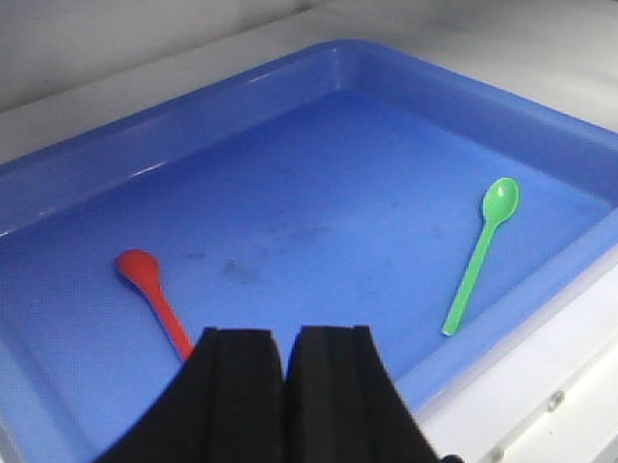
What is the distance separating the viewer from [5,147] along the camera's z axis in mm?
438

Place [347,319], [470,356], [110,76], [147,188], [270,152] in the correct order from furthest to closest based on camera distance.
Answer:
[110,76]
[270,152]
[147,188]
[347,319]
[470,356]

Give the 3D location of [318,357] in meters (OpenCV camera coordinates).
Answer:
(0.002, 0.021, 0.107)

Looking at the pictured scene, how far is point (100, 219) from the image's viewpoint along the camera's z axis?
36.2cm

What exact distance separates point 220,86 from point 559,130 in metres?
0.211

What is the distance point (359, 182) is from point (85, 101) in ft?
0.776

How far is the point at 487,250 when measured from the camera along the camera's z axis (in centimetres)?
33.2

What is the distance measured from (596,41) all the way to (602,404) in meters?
0.371

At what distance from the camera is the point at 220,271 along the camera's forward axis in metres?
0.326

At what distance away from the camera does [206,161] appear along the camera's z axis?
40.5 centimetres

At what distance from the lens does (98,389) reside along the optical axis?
0.270 meters

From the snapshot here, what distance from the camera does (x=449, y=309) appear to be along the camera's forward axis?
301 millimetres

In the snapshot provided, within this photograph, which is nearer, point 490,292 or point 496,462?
point 496,462

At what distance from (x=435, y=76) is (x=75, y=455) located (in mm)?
316

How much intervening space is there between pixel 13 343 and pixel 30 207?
11.0cm

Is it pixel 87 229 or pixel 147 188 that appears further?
pixel 147 188

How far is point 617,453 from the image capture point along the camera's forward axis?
26.6 centimetres

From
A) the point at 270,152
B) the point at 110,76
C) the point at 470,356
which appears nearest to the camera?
the point at 470,356

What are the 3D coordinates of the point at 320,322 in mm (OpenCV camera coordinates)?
(5, 42, 300)

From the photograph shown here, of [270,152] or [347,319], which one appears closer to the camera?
[347,319]

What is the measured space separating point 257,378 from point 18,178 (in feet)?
0.980

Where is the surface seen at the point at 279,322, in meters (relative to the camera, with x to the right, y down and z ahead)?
(-0.014, 0.042, 0.297)

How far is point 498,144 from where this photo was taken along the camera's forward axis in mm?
398
